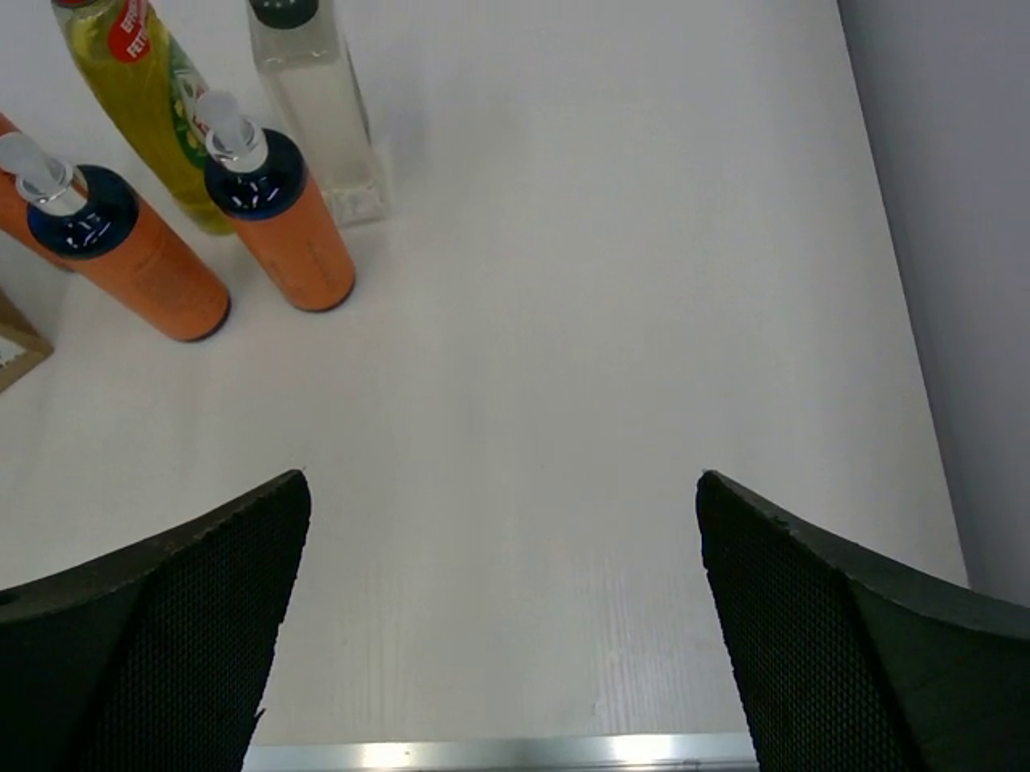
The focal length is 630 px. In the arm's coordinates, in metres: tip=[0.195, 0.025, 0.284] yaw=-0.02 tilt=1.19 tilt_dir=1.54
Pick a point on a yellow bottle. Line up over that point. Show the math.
Yellow bottle: at (134, 65)
Spot straight below the gripper: (500, 555)
Offset right in the picture ≈ -0.204 m
Offset up in the picture ≈ 0.252 m
Picture right, in the arm's axes = (cos(yaw), sin(yaw)) = (cos(-0.02), sin(-0.02)) = (1.000, -0.020)
Picture up, in the arm's axes = (-sin(yaw), cos(yaw)) = (0.020, 1.000)
Move = offset right × picture right + offset up × picture up = -0.204 × (1.000, -0.020) + 0.252 × (0.020, 1.000) = (-0.199, 0.256) m
New position = tip + move = (0.195, 0.025) + (-0.199, 0.256) = (-0.004, 0.281) m
Length of the move = √((-0.199)² + 0.256²) = 0.324 m
Lined up before the move (within 0.02 m)? 0.324 ≥ 0.02, so no
